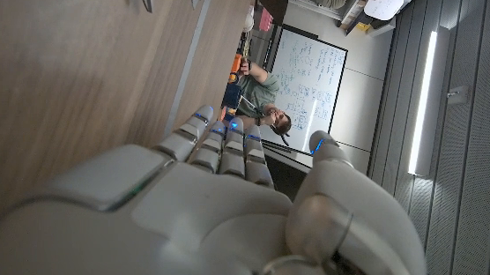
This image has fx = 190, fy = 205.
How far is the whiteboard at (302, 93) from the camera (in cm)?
208.5
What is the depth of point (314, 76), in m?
2.250
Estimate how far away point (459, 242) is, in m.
1.293
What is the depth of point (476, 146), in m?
1.324
